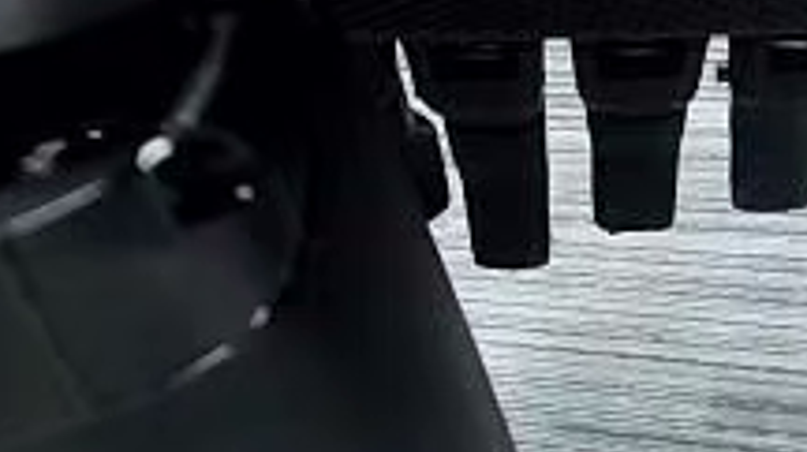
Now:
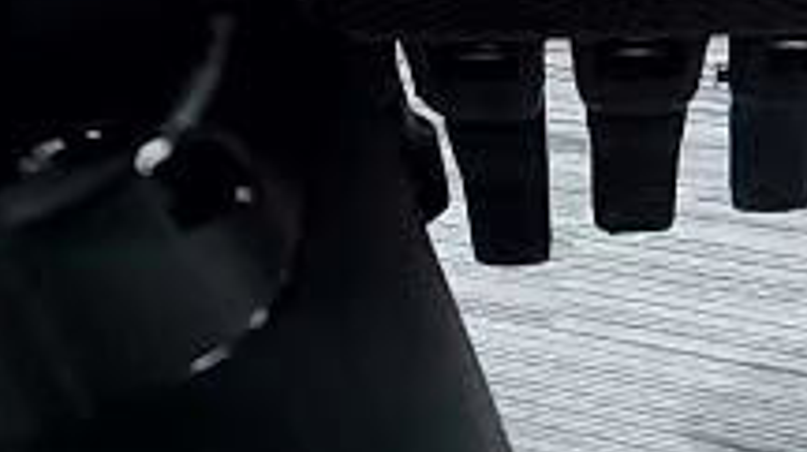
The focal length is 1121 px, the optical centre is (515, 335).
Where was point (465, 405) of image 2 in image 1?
on the gripper
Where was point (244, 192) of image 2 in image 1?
on the gripper
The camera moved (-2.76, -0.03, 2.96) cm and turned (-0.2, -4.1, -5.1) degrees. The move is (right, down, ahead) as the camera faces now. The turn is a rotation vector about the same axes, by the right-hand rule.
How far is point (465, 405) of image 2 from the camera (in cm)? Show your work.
Same point in image 1: it moves with the camera, so can't triangulate
Depth by eye ≈ 8.7 cm
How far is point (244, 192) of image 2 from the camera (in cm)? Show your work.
Same point in image 1: it moves with the camera, so can't triangulate
Depth by eye ≈ 6.8 cm
